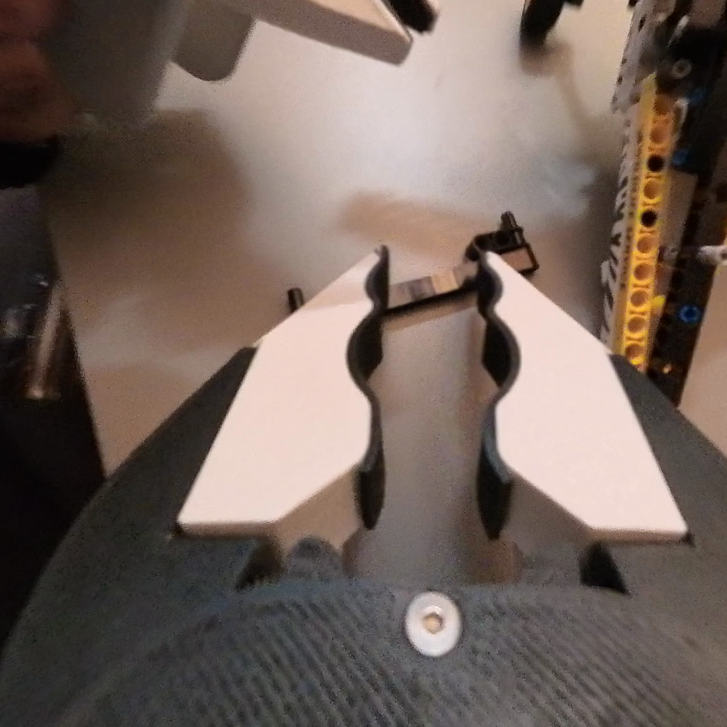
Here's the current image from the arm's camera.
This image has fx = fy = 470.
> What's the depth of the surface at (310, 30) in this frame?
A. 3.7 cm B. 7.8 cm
B
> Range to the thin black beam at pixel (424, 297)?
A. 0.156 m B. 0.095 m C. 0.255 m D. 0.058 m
A
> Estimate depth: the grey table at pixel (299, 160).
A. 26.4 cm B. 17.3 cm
B
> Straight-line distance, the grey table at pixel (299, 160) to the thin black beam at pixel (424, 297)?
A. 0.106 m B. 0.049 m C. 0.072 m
C
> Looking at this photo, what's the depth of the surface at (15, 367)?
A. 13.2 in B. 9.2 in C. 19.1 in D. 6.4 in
B
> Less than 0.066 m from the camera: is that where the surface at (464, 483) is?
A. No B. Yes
A
